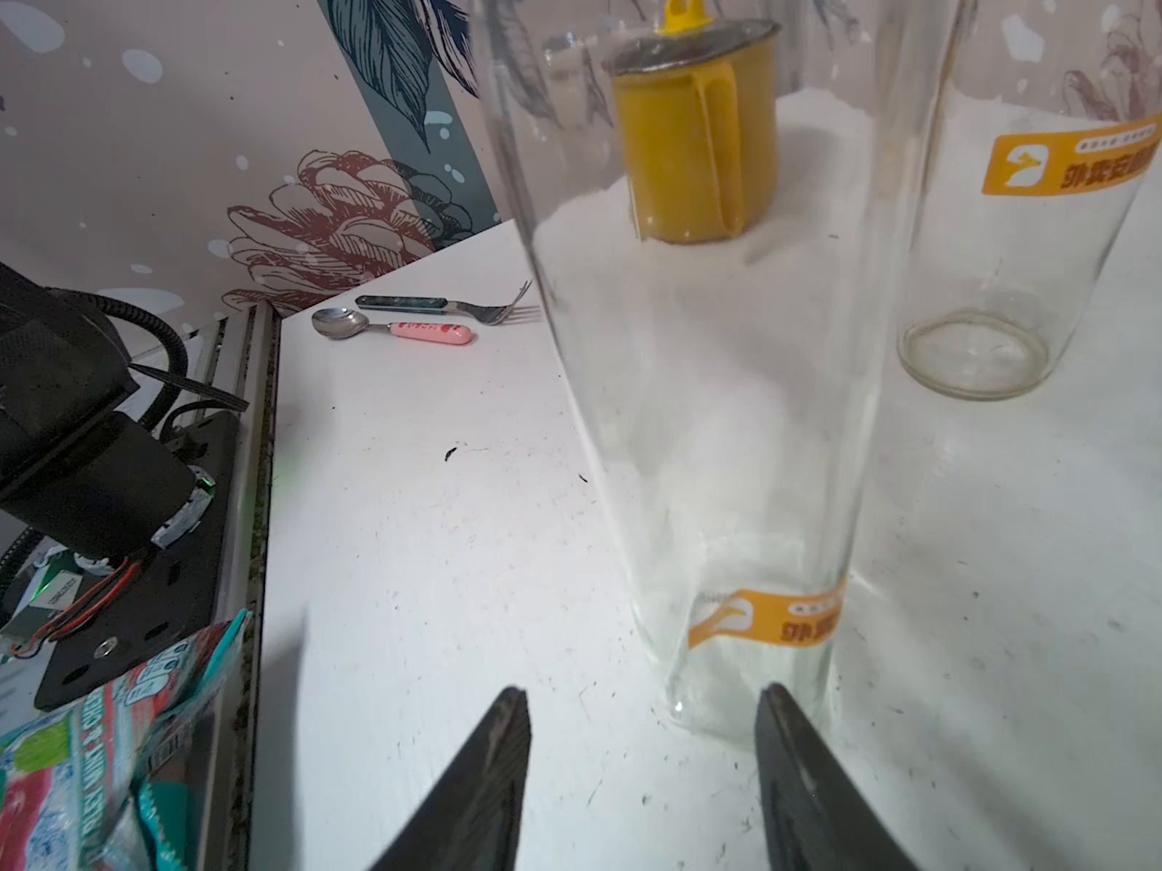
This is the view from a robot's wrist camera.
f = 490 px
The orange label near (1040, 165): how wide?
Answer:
about 0.8 inches
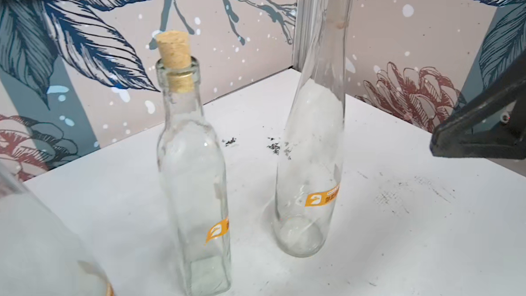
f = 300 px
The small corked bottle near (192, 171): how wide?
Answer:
about 2.0 inches
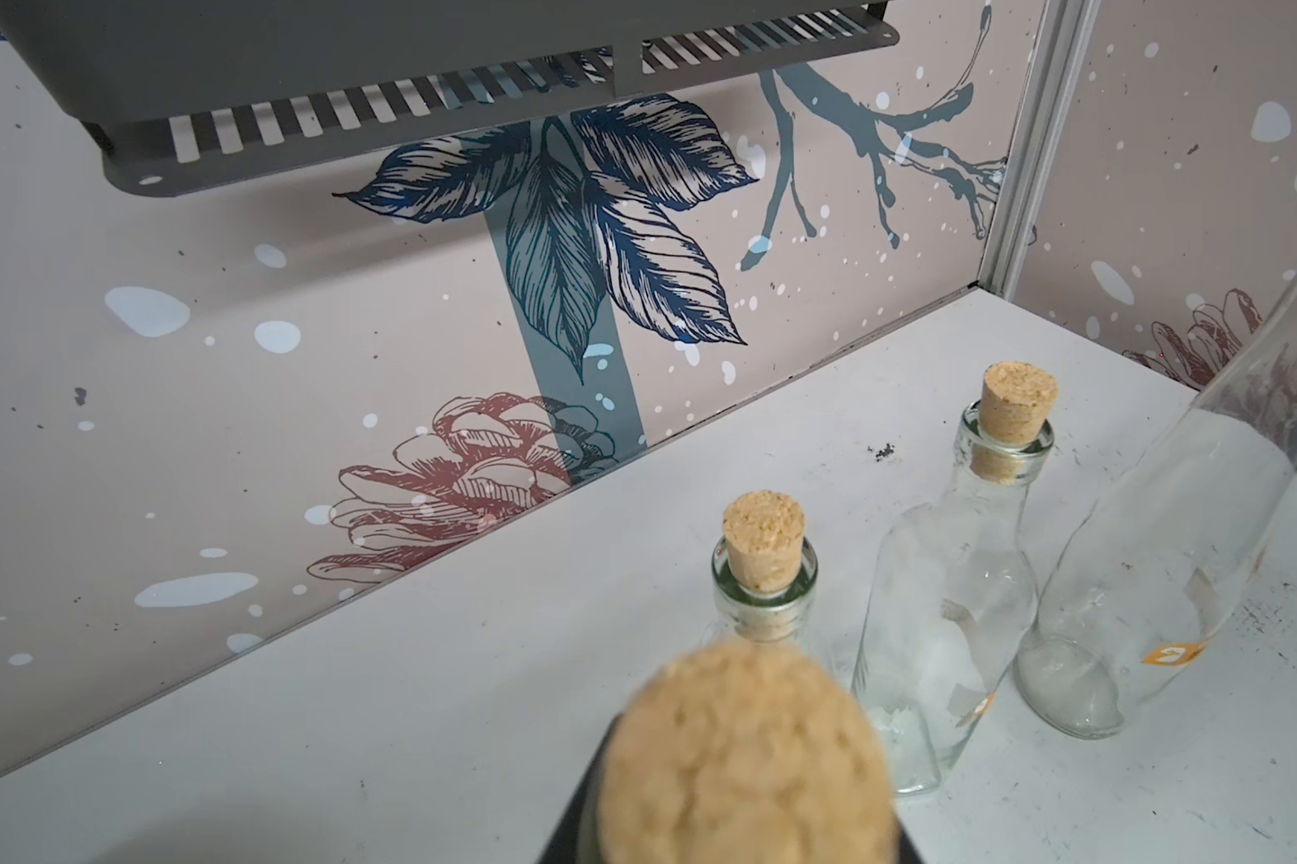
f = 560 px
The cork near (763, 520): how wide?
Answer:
about 0.8 inches
